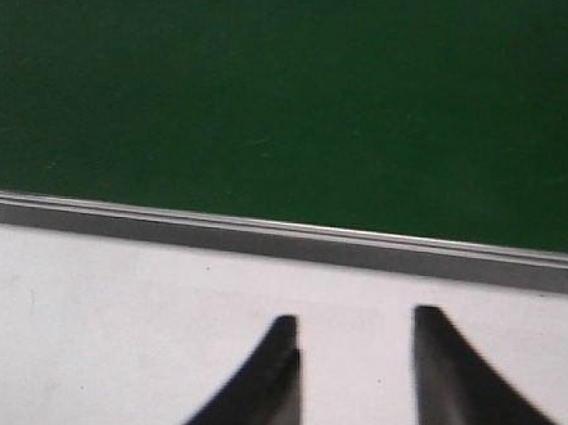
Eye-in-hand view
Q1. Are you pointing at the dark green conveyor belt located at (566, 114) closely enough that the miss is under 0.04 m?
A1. No

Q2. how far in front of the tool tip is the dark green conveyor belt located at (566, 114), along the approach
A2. About 191 mm

